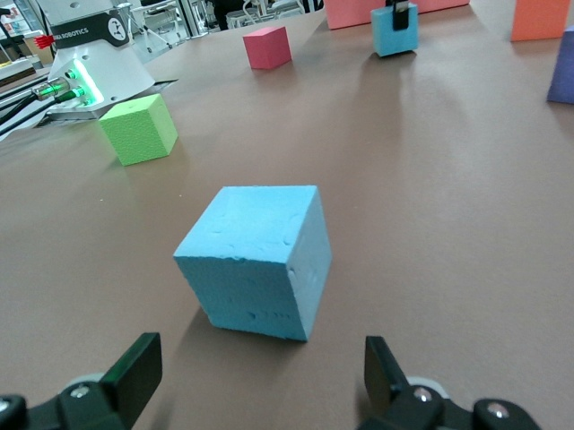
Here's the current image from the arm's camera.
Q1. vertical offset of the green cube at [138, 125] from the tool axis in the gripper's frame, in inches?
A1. Up by 5.4 in

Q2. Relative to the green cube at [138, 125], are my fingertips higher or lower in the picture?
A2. Lower

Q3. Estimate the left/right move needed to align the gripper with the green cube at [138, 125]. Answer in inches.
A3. Left by 6.4 in

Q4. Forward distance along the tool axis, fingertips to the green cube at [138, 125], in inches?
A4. 10.2 in

